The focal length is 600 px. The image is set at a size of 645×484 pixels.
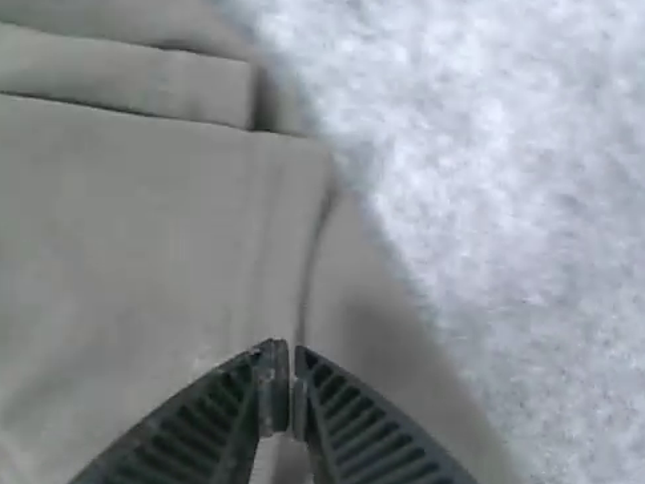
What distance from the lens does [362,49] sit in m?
0.156

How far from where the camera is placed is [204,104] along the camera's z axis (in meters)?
0.146

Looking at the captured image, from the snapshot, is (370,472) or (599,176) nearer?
(370,472)

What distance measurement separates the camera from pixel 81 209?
146mm

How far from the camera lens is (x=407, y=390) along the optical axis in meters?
0.162

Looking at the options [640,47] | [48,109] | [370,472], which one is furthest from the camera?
[640,47]

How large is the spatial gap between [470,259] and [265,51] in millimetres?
79

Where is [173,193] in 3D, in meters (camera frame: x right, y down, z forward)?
(-0.036, -0.012, 0.146)

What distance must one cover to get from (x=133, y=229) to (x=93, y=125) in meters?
0.026

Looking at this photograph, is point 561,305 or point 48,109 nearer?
point 48,109

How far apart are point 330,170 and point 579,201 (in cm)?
7.2

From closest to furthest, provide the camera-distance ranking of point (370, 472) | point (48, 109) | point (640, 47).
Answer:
1. point (370, 472)
2. point (48, 109)
3. point (640, 47)

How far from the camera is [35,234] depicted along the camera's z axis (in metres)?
0.146

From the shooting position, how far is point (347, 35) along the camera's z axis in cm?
15.5

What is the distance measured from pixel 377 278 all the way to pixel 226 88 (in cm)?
6.2

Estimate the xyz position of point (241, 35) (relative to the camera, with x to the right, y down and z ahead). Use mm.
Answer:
(-20, -52, 152)

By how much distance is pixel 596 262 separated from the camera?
0.568 ft

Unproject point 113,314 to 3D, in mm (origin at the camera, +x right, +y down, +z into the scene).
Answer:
(-52, 18, 151)

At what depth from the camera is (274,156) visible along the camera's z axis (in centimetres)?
14.9

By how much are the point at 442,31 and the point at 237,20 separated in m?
0.052

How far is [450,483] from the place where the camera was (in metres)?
0.089

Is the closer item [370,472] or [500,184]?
[370,472]

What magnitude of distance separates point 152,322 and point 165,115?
5.1 cm
